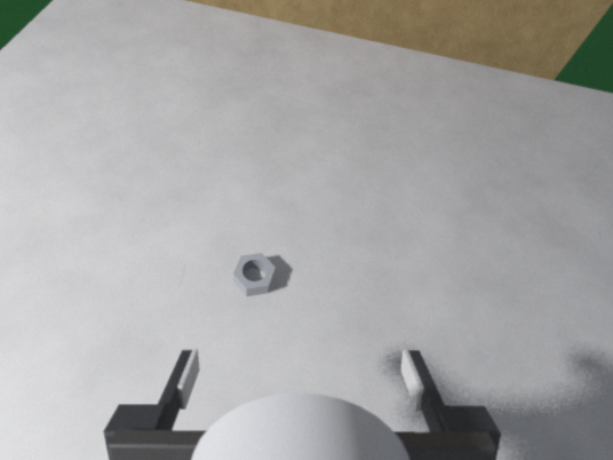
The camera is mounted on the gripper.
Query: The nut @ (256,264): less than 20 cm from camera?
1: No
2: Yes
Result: 1
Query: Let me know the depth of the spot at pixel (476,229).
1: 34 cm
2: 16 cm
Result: 1
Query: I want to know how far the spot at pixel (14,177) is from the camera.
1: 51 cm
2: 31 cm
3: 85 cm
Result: 2
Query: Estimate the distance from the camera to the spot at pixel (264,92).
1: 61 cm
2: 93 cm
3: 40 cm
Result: 3
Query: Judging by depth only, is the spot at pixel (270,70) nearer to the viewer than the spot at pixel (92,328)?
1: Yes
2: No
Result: 2
